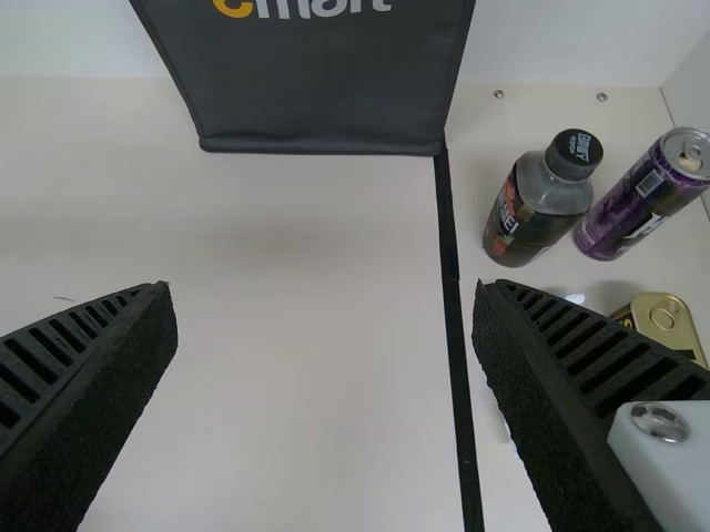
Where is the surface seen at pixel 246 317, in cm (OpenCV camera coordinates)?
(-11.4, 5.4, 45.4)

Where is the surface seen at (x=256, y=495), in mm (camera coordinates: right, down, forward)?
(-88, 205, 385)

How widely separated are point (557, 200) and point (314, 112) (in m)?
0.274

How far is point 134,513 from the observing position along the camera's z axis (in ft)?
1.237

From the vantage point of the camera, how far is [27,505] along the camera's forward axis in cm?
6.2

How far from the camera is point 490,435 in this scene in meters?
0.411

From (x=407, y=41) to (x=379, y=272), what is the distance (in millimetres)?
230

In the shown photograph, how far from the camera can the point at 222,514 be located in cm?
37.8

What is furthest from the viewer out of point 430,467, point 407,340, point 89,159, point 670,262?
point 89,159

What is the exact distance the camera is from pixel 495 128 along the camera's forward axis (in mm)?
571

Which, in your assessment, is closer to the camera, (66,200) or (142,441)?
(142,441)

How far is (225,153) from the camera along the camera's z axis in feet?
1.780

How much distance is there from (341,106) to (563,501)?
466 mm

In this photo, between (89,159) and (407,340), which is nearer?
(407,340)

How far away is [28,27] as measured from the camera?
52.5 cm

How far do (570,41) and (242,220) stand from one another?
467mm

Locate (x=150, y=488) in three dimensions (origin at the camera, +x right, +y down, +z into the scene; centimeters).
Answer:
(-18.4, 19.9, 38.6)

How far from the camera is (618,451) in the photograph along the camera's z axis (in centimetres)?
6.1

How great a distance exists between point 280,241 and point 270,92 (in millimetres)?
160

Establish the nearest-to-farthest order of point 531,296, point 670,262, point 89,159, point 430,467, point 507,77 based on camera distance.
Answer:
1. point 531,296
2. point 430,467
3. point 670,262
4. point 89,159
5. point 507,77

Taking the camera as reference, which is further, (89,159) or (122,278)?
(89,159)

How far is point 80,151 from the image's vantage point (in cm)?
54.0

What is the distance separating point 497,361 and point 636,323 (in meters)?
0.403
